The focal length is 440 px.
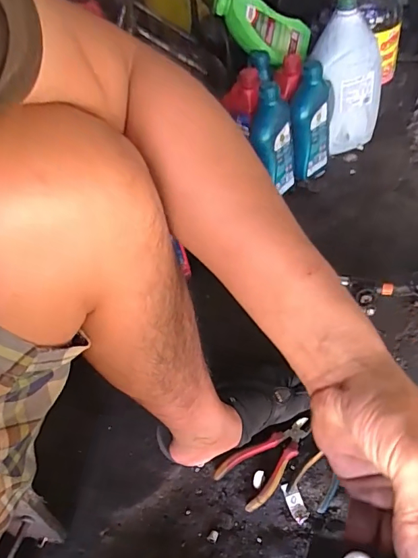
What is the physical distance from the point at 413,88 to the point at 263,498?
49.22 inches

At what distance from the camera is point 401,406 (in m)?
0.231

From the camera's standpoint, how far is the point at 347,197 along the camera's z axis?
1087mm

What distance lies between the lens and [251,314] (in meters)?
0.328

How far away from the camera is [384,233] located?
0.954 metres

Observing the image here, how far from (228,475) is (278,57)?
96.7 cm

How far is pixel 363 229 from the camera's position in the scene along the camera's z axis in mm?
978

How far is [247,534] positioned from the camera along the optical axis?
593mm

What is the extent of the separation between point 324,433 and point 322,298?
0.293 feet

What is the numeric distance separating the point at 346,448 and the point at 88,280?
0.654 feet

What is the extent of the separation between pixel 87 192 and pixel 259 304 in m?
0.130

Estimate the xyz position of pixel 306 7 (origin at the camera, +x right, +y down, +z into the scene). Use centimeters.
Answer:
(33.1, -79.3, 155.8)

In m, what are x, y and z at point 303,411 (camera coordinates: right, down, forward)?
(0.160, 0.226, 0.676)

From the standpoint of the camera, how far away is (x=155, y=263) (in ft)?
1.068

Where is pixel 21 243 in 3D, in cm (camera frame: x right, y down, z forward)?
(-9.9, -1.2, 26.8)

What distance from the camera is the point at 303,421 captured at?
0.683m

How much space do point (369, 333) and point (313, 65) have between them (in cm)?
92.5

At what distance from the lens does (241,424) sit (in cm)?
60.0
